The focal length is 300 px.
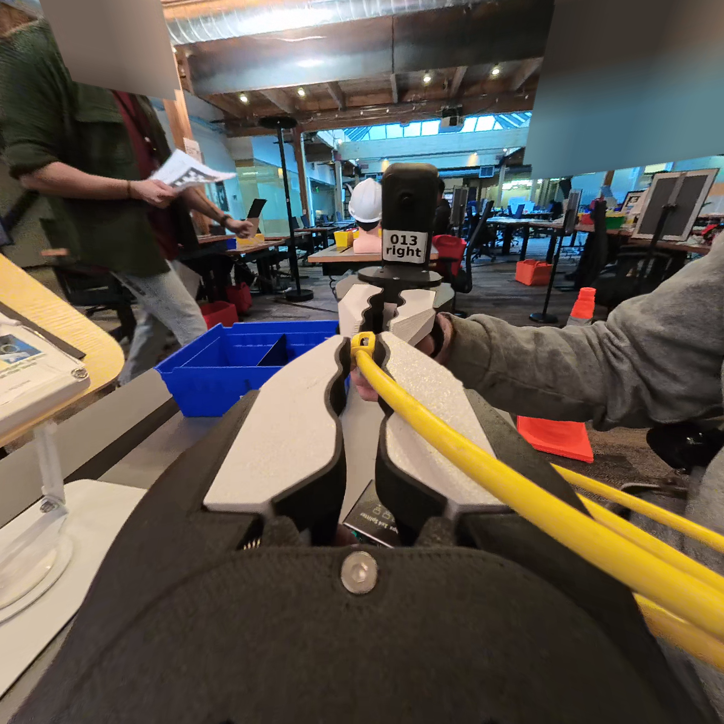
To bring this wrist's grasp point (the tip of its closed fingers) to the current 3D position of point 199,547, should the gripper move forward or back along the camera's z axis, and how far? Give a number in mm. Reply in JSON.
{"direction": "back", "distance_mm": 87}

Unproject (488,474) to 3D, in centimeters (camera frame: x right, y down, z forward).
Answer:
(2.4, 2.2, 5.8)

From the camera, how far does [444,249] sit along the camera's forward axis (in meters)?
2.349

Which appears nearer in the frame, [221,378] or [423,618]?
[423,618]

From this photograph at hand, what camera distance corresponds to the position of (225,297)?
11.238ft

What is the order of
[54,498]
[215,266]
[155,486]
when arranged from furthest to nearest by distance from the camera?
[215,266] → [54,498] → [155,486]

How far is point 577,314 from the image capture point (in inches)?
46.70

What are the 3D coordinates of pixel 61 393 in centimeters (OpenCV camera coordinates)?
(-27.3, 2.9, 27.6)

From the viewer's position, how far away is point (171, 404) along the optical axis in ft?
1.842

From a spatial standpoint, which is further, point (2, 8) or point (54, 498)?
point (2, 8)

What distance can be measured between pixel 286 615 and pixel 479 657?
27 mm

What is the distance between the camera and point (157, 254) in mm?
1281

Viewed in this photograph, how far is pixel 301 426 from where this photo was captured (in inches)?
3.19

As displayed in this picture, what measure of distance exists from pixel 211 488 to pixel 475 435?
6.4cm

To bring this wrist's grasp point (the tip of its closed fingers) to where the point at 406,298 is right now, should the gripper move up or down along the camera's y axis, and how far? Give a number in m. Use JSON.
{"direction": "up", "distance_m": 0.034}

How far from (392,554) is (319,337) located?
611mm

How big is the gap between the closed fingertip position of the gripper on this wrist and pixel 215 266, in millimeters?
3515

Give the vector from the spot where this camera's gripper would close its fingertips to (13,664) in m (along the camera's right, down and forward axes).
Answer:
(-0.269, 0.243, 0.091)

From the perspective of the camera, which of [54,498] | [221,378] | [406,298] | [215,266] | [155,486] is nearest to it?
[155,486]

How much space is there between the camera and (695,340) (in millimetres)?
287

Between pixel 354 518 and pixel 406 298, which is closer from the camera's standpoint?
pixel 406 298

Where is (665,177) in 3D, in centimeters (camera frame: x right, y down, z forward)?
(151.8, -92.4, 152.0)

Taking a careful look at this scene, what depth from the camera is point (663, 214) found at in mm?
1521

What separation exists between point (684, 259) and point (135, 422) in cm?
325.1

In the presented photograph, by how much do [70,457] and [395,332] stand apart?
55.1 centimetres

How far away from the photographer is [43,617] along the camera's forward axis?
26.1 centimetres

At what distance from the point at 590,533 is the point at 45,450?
0.451 meters
